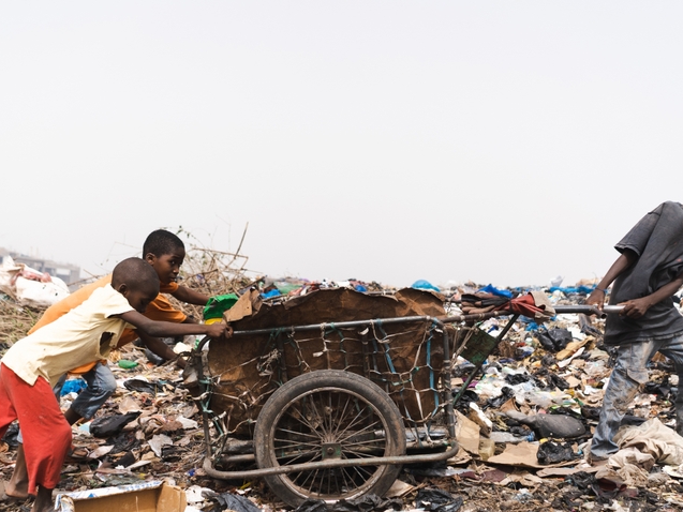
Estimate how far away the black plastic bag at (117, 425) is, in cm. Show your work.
Edge pixels: (89, 430), (141, 413)
Real span ≈ 40.7 cm
Span in the image = √((141 − 89)² + (430 − 413)²) = 55 px
Focal length ≈ 710 px
Depth = focal length × real span ÷ span in the image = 710 × 40.7 ÷ 55 = 525.4 cm
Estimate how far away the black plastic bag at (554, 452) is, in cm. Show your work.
Edge pixels: (537, 454), (573, 449)
Real span ≈ 23.0 cm
Span in the image = √((573 − 537)² + (454 − 449)²) = 36 px
Depth = focal length × real span ÷ span in the image = 710 × 23.0 ÷ 36 = 453.6 cm
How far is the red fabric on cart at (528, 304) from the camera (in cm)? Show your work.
Edge pixels: (506, 304), (545, 315)
Real span ≈ 21.1 cm
Span in the image = √((545 − 506)² + (315 − 304)²) = 41 px
Depth = focal length × real span ÷ span in the image = 710 × 21.1 ÷ 41 = 365.4 cm
